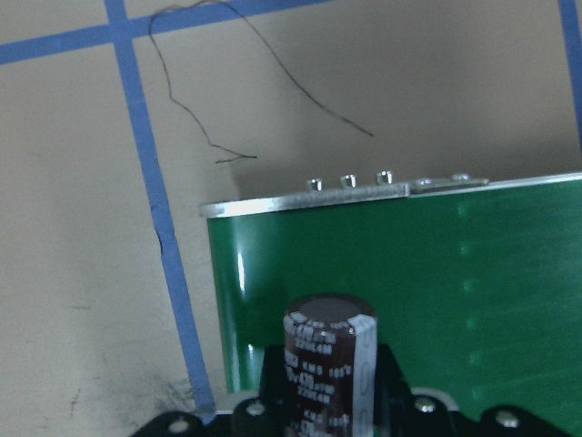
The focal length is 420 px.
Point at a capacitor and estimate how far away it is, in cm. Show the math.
Pixel: (330, 328)
Opposite edges: (285, 365), (375, 365)
Apparent span = 375 - 285 = 90 px
Actual span: about 2.9 cm
Depth = focal length * actual span / apparent span = 420 * 2.9 / 90 = 13.5 cm
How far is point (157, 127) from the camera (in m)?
0.226
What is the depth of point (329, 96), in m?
0.230
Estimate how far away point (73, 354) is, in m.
0.230
